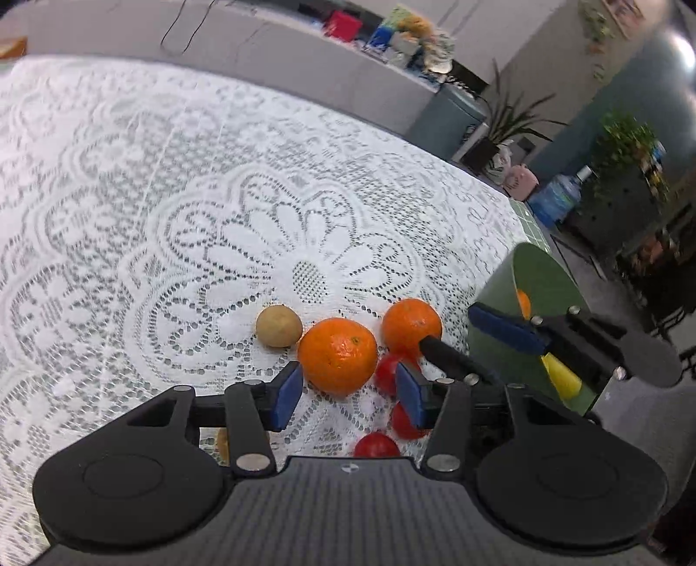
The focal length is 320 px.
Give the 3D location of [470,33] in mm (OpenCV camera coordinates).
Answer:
(650, -1377, 1236)

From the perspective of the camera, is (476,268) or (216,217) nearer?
(216,217)

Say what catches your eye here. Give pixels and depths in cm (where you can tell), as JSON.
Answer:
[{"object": "white lace cloth", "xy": [174, 196]}, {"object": "bigger orange", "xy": [337, 355], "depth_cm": 17.2}, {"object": "green bowl", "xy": [500, 301], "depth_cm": 22.6}, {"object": "brown kiwi", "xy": [279, 326], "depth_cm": 17.9}]

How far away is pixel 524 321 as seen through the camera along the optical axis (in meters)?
0.17

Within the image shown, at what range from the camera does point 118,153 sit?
20.2 centimetres

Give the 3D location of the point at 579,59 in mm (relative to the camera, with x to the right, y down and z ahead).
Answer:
(1460, -1472, 1252)

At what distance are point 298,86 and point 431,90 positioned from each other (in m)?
0.63

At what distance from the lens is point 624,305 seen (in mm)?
2676

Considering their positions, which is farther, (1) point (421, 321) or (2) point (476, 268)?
(2) point (476, 268)

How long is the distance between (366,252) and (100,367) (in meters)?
0.22

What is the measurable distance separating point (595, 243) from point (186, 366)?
346.5cm

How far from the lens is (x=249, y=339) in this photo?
188 millimetres

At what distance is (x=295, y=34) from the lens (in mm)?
1018

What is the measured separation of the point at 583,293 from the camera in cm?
187.0

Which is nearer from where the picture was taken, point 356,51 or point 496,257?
point 496,257

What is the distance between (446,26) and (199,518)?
6.250 feet

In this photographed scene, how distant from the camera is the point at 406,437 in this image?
19.0 centimetres

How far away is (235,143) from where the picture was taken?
27.6cm
